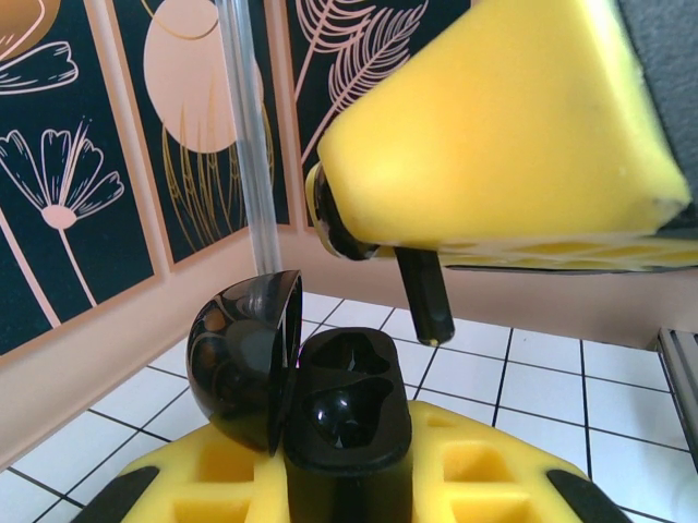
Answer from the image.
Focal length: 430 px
Between the surface at (21, 163) and the surface at (127, 33), the one more in the foreground is the surface at (21, 163).
Measured in 3D, the distance from the surface at (300, 482) to the surface at (127, 33) is 709 mm.
Between the surface at (300, 482) and the surface at (622, 278), the object deeper in the scene is the surface at (622, 278).
From the lens, the surface at (64, 203) is about 548 mm away.
From the viewpoint of this photo, the surface at (166, 280) is 715 mm away.
The distance of the surface at (64, 203) from the surface at (337, 460) is about 612 mm.
In this image, the depth of the surface at (337, 460) is roughly 65 mm.
Between the surface at (622, 278) and the surface at (21, 163), the distance is 839 mm.
